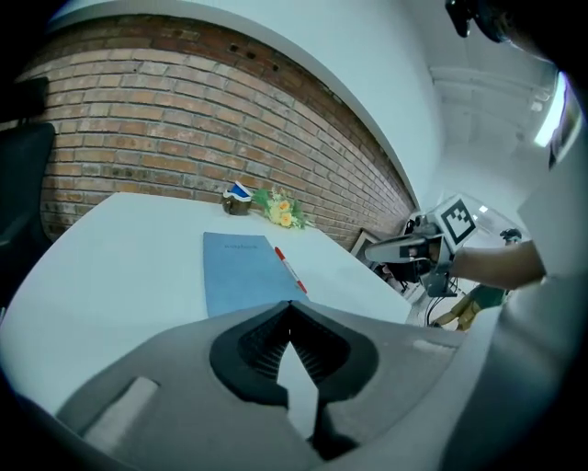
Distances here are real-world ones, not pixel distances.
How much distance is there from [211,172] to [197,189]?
9.4cm

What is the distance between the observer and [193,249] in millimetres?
232

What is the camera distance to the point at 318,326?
73 millimetres

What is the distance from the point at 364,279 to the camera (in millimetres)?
364

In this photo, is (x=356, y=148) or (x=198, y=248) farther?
(x=356, y=148)

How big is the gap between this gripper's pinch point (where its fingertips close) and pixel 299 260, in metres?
0.234

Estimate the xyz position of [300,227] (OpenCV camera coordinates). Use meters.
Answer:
(0.040, -0.022, 0.565)

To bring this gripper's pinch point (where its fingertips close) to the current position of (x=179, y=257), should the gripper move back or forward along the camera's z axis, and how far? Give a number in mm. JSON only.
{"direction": "forward", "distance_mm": 92}

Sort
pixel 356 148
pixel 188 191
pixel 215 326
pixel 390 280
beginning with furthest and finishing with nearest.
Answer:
pixel 390 280 → pixel 356 148 → pixel 188 191 → pixel 215 326

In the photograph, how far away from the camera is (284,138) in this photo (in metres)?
0.580

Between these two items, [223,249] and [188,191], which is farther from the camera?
[188,191]

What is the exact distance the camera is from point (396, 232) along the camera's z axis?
2.141 meters

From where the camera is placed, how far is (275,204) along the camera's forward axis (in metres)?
0.487

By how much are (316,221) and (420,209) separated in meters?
2.502

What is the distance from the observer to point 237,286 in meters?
0.198

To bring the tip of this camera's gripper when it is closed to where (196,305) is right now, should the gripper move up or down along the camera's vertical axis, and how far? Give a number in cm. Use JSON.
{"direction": "down", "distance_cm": 4.1}

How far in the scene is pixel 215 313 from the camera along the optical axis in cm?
14.8

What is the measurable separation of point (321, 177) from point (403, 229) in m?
2.519

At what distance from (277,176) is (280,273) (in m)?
0.543

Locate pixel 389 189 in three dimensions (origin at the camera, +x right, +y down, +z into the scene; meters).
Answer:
(1.059, -0.476, 1.284)

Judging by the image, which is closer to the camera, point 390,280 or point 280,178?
point 280,178

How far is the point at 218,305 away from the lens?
15.7cm

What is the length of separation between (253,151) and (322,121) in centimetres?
41.5

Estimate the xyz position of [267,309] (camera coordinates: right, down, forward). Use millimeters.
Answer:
(-17, 55, 92)

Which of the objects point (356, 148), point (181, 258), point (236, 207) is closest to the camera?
point (181, 258)

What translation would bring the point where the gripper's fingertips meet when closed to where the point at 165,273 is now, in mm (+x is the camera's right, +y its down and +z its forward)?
(-195, 8, 52)

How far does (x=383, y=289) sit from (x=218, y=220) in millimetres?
525
